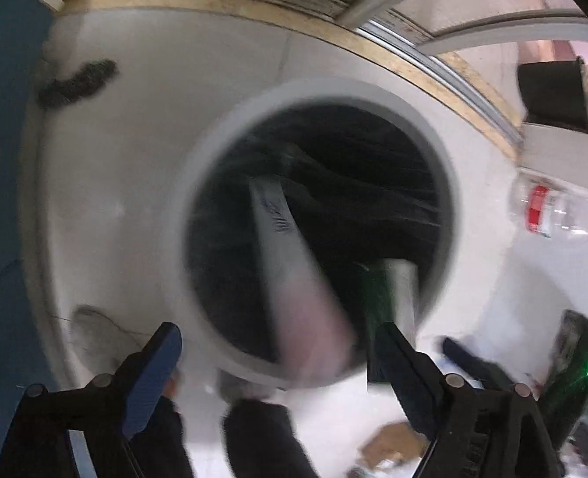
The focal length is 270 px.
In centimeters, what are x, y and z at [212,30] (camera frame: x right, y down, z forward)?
(-12.4, -34.3, 32.0)

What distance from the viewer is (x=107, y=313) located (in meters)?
0.412

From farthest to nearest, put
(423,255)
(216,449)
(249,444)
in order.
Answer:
(216,449) > (249,444) > (423,255)

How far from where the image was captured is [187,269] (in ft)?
0.644

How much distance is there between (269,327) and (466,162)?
618 mm

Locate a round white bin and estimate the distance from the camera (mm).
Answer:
(204, 162), 171 mm

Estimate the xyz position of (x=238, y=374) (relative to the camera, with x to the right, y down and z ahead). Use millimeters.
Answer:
(-51, 126, 222)

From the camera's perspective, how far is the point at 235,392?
1.591ft

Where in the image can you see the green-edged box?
(388, 302)

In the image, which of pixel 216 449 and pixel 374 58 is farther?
pixel 216 449

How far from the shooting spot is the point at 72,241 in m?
0.351

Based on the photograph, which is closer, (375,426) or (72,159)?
(72,159)

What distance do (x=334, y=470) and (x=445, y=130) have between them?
1.539m

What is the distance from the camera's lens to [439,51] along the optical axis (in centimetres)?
34.2

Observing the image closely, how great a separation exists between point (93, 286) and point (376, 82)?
2.171 feet

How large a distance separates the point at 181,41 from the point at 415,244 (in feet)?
1.461

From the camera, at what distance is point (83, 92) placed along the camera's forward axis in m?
0.278

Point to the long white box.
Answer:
(287,259)

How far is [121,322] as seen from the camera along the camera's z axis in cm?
42.7

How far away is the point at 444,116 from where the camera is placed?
19.39 inches
